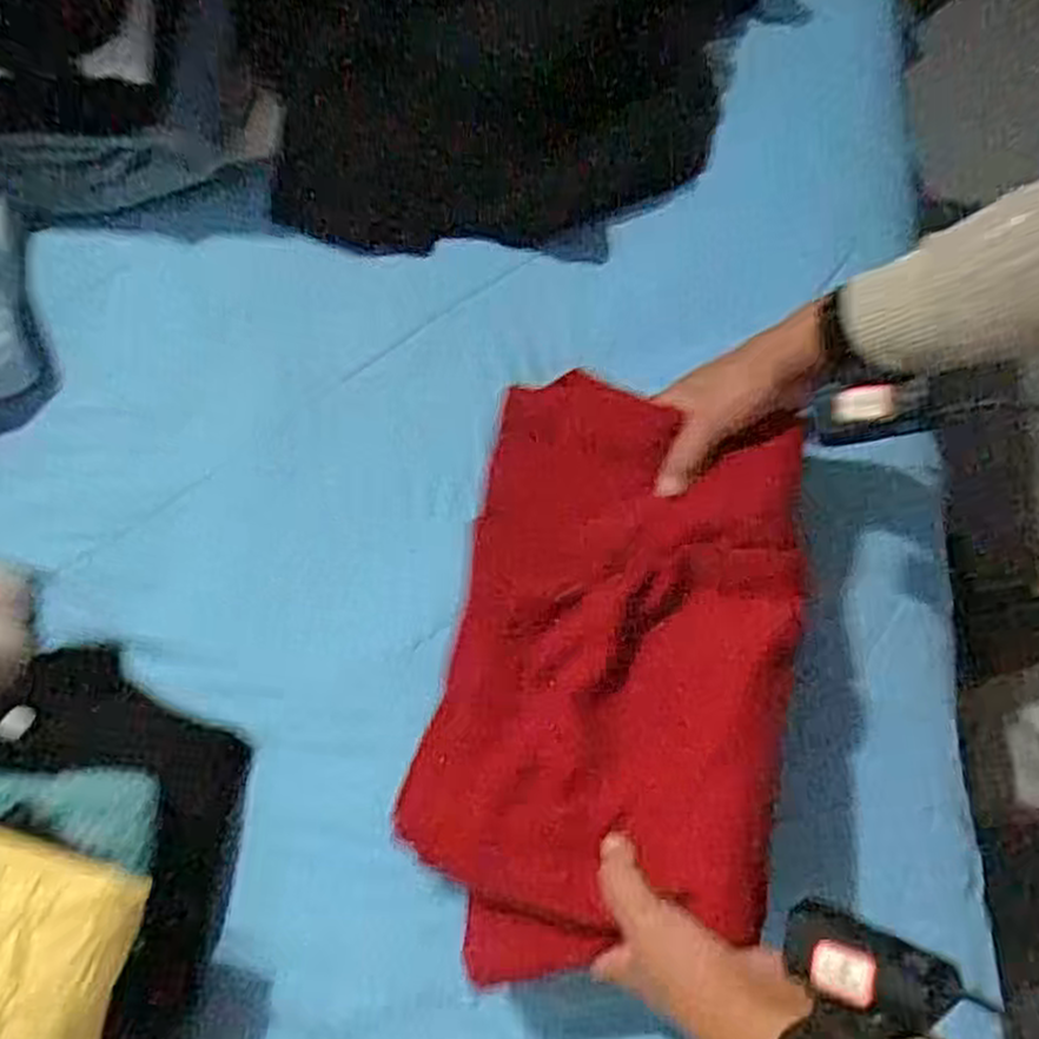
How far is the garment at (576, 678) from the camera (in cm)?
57.3
